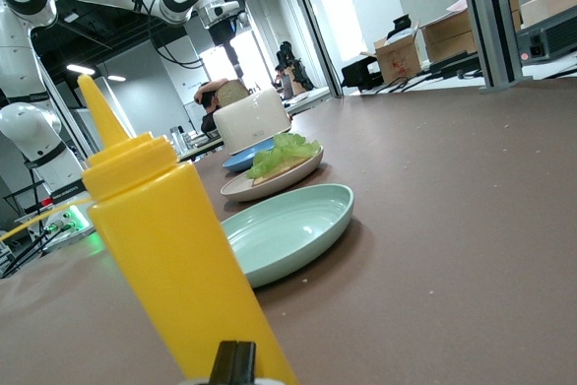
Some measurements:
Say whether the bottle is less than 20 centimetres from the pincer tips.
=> yes
